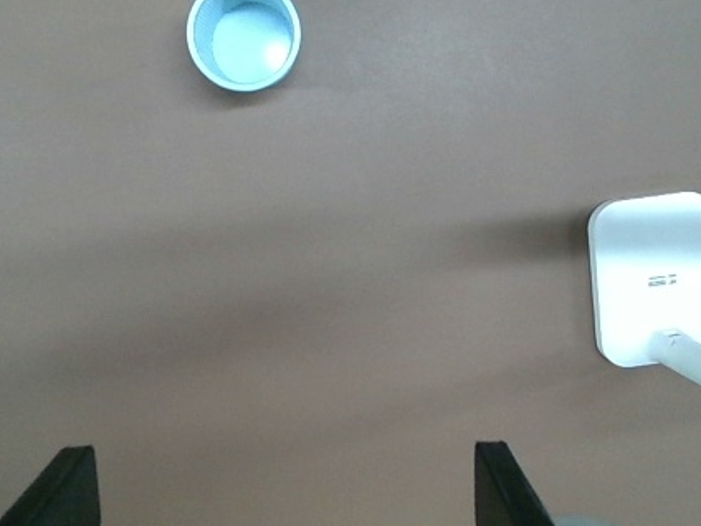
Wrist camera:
<question>What distance separates the surface at (199, 230) from the surface at (2, 55)?</question>
<answer>249 mm.</answer>
<question>I'm wondering how far the surface at (696, 179) is from the surface at (615, 90).</question>
<answer>122 mm.</answer>
<question>440 mm — is the surface at (199, 230) closer than that to the camera?</question>
<answer>No.</answer>
